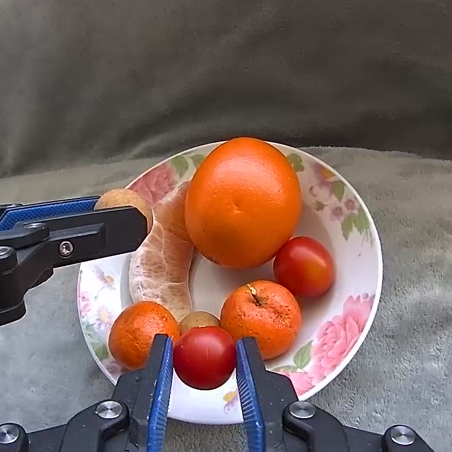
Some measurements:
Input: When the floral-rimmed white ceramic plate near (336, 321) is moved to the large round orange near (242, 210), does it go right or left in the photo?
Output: Left.
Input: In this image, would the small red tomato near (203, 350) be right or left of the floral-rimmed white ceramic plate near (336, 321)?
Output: Left.
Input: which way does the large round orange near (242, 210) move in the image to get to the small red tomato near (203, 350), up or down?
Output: Down.
